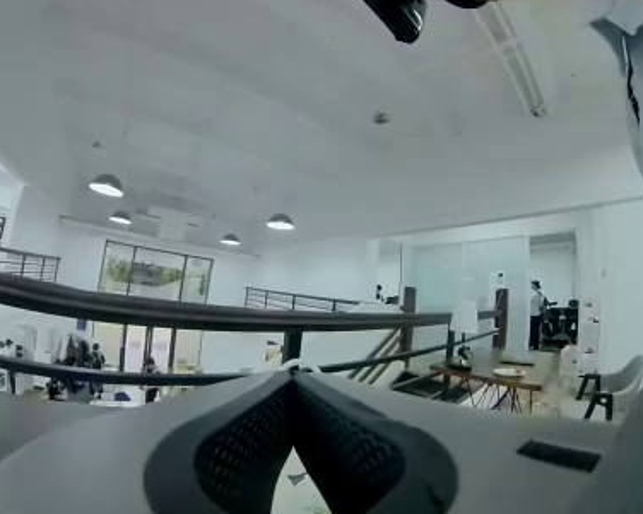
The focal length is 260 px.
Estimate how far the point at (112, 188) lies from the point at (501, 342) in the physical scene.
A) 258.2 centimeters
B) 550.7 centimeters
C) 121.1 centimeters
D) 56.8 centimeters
B
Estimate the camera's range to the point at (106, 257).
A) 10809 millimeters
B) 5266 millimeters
B
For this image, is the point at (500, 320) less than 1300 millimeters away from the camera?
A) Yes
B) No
B
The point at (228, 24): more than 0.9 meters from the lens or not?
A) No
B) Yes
B
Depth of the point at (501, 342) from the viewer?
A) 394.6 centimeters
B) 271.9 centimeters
B
